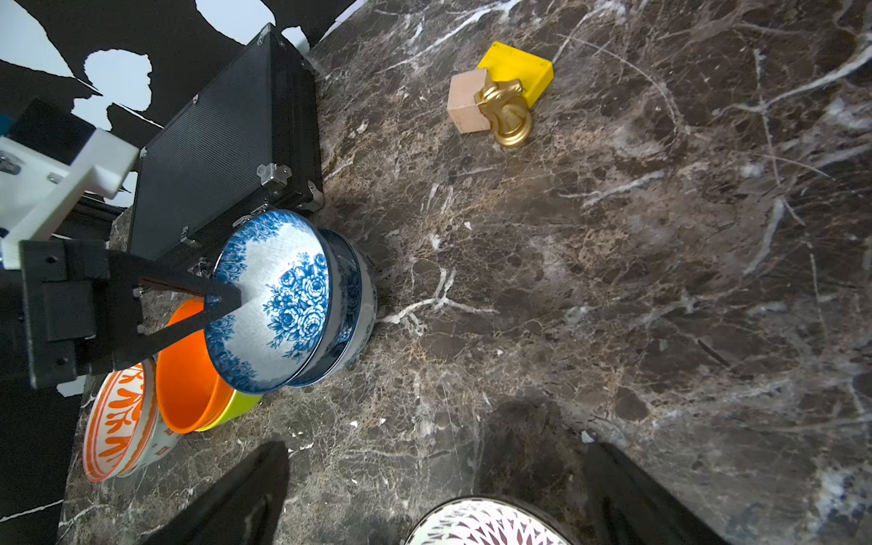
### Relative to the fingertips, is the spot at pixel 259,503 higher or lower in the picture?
lower

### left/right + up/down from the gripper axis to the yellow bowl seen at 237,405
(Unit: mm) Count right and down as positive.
-173, 125

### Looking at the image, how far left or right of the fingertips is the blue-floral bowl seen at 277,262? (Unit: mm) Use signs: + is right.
-123

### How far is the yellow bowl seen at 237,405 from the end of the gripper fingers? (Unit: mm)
251

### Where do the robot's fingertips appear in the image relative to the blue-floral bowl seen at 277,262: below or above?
below

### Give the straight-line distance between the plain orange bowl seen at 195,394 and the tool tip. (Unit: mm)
310

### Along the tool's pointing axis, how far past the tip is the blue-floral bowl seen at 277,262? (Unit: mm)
156

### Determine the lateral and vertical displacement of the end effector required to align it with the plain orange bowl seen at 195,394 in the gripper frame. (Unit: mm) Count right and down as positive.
-232, 137

